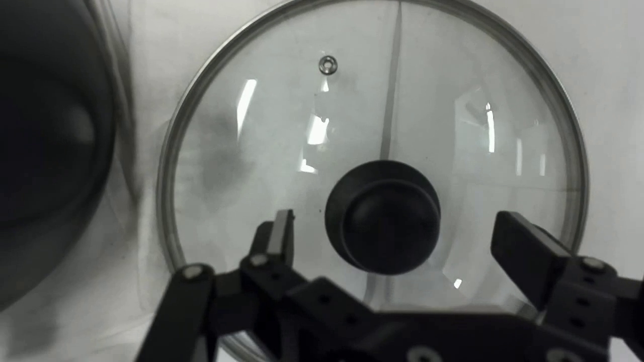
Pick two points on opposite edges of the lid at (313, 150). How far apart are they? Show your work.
Physical size ≈ 23.7 cm
Edges: (165, 144), (585, 161)
Apparent size = √((585 - 165)² + (161 - 144)²) = 420 px
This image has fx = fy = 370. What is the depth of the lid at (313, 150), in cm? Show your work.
Depth = focal length × physical size / apparent size = 370 × 23.7 / 420 = 20.9 cm
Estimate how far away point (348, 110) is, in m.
0.21
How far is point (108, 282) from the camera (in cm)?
23.4
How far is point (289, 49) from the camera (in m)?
0.20
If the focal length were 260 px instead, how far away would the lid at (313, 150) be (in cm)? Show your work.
Depth = focal length × physical size / apparent size = 260 × 23.7 / 420 = 14.7 cm
